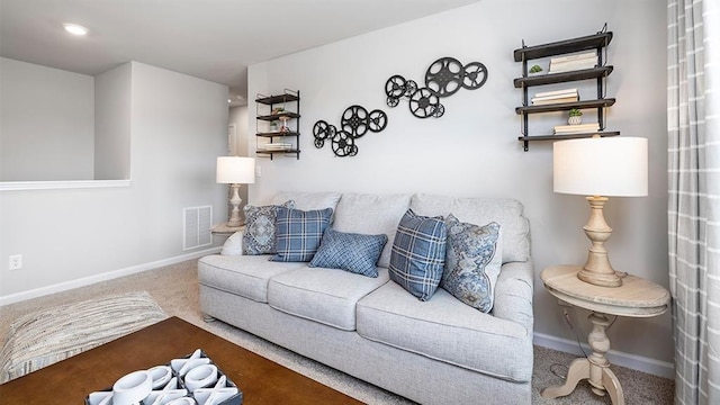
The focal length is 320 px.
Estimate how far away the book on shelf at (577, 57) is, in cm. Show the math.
Edges: (550, 60), (597, 53)
Real size ≈ 28.2 cm
Apparent size = sqrt((597 - 550)^2 + (60 - 53)^2) = 48 px
Distance = focal length * real size / apparent size = 320 * 28.2 / 48 = 188.0 cm
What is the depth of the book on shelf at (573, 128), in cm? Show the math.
Edges: (553, 130), (599, 127)
Real size ≈ 27.2 cm
Apparent size = sqrt((599 - 553)^2 + (130 - 127)^2) = 46 px
Distance = focal length * real size / apparent size = 320 * 27.2 / 46 = 189.2 cm
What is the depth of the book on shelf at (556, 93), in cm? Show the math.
Edges: (534, 97), (578, 91)
Real size ≈ 26.4 cm
Apparent size = sqrt((578 - 534)^2 + (97 - 91)^2) = 44 px
Distance = focal length * real size / apparent size = 320 * 26.4 / 44 = 192.0 cm
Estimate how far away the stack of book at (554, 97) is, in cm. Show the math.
Edges: (530, 100), (579, 94)
Real size ≈ 29.7 cm
Apparent size = sqrt((579 - 530)^2 + (100 - 94)^2) = 49 px
Distance = focal length * real size / apparent size = 320 * 29.7 / 49 = 194.0 cm
